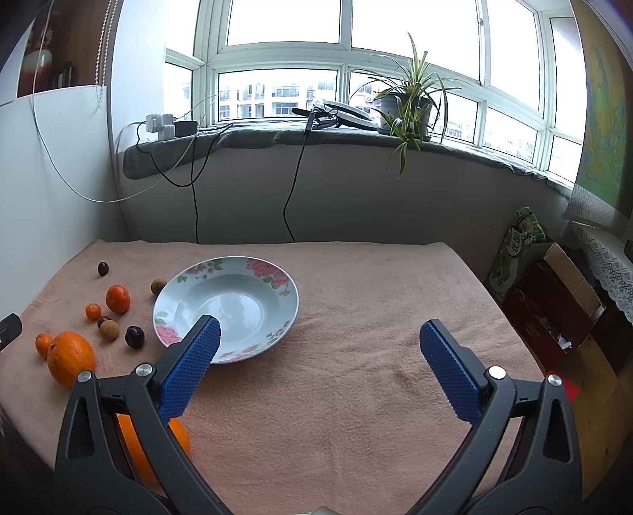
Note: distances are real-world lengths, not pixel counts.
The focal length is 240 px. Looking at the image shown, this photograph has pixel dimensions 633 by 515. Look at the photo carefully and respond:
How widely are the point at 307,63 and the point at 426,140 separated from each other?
86.4 centimetres

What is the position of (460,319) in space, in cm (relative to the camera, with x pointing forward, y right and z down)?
(28.1, 19.3, 9.4)

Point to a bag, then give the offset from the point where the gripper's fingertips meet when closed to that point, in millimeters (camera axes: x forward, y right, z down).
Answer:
(511,256), offset (473, 619, -17)

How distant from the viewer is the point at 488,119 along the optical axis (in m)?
1.115

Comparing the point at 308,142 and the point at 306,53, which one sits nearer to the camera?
the point at 308,142

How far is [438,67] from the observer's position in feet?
3.149

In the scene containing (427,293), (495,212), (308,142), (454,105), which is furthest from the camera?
(454,105)

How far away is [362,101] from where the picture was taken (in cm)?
110.0

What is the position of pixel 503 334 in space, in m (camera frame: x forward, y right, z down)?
(0.248, 0.254, 0.115)

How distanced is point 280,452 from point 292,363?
9.7 centimetres

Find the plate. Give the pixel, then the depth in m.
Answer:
[277,276], 0.313 m

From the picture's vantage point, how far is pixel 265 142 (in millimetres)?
475

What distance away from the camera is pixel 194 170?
1.596 feet

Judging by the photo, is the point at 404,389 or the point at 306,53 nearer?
the point at 404,389

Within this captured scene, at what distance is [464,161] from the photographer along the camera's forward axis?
20.24 inches

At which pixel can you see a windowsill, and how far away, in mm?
(317, 138), 477 mm

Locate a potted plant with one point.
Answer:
[412,103]

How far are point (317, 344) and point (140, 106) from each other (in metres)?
0.811

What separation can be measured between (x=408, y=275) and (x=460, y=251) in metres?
0.408

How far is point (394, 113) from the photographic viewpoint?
503mm

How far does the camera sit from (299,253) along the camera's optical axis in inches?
16.25
